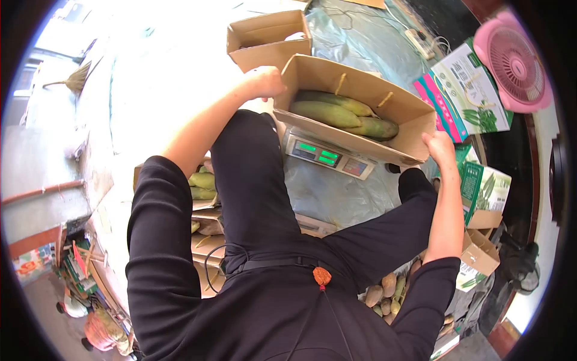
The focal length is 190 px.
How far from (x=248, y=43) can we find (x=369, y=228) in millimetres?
700

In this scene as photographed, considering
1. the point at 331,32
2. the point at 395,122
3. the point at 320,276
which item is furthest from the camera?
the point at 331,32

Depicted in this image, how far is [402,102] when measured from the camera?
1.167ft

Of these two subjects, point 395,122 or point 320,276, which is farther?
point 395,122

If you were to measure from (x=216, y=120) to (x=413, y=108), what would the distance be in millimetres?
444

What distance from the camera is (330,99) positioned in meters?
0.473

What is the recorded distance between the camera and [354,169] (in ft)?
2.172

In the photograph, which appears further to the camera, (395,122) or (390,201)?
(390,201)

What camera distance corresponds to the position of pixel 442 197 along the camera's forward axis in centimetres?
25.1

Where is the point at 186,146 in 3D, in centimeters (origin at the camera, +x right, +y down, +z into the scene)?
(-12.2, -4.1, 20.7)

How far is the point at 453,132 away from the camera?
0.524m

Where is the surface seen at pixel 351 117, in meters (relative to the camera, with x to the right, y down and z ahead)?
(0.179, -0.162, 0.442)

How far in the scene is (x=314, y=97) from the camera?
49.7 centimetres

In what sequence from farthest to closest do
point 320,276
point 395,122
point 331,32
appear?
point 331,32
point 395,122
point 320,276

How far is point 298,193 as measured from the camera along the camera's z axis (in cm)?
71.8

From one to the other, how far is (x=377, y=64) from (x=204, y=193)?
0.922 metres

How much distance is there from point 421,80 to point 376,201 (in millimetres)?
594

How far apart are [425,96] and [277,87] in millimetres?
756

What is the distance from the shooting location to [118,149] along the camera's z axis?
804 millimetres

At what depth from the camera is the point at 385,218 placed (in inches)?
14.90

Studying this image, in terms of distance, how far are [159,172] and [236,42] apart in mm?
566

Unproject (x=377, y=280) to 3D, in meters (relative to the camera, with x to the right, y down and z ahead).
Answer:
(0.240, 0.259, 0.374)

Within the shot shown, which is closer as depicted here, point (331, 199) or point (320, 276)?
point (320, 276)
